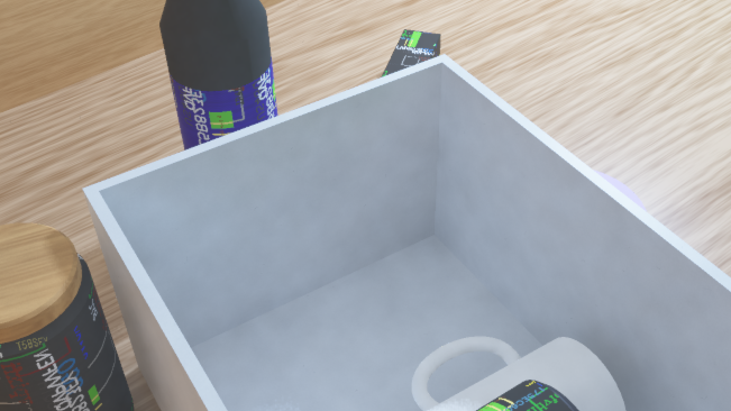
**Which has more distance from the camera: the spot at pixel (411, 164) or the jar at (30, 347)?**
spot at pixel (411, 164)

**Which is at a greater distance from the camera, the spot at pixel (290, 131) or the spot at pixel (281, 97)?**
spot at pixel (281, 97)

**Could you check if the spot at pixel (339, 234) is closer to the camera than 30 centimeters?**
No.

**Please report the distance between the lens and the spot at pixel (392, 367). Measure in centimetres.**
61.5

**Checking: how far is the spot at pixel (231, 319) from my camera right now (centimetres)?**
63.8

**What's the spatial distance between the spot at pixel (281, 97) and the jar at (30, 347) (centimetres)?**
44.5

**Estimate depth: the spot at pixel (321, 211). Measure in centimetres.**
62.2

